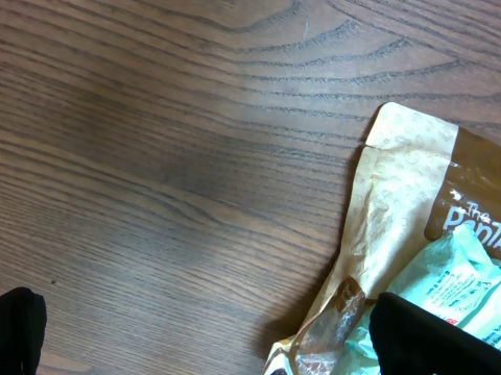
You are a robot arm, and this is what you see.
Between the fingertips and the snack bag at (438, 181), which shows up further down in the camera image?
The fingertips.
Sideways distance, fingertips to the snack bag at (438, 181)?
0.133 m right.
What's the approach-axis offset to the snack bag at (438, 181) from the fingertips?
About 0.101 m.
